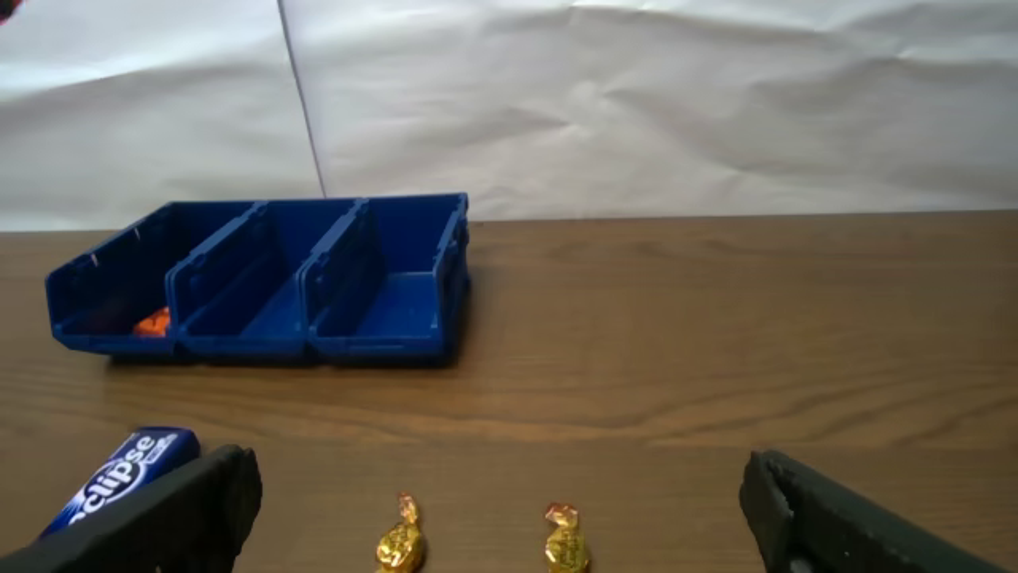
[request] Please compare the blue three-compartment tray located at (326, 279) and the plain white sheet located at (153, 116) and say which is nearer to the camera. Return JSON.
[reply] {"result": "blue three-compartment tray"}
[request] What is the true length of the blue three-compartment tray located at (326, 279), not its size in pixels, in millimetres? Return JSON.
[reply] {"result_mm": 311}
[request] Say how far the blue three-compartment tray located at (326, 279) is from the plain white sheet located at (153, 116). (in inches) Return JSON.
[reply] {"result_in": 15.1}
